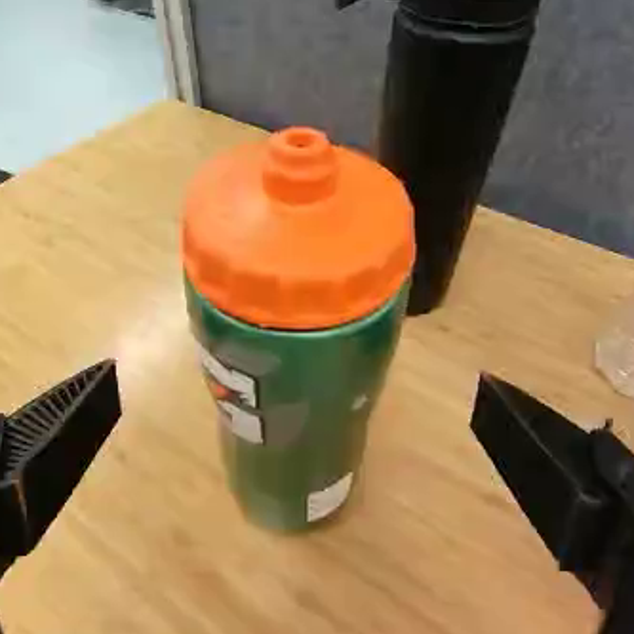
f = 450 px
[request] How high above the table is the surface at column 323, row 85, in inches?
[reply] 2.4
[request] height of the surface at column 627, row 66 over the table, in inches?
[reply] 5.7
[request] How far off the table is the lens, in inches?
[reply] 11.0
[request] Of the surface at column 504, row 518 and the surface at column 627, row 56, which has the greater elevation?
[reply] surface at column 627, row 56
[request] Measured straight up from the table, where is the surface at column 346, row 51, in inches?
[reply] 4.0
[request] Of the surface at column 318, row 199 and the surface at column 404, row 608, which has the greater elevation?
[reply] surface at column 318, row 199
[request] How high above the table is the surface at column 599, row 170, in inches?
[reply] 2.3
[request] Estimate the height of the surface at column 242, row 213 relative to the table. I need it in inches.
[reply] 8.1
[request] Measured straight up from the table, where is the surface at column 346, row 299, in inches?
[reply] 7.6
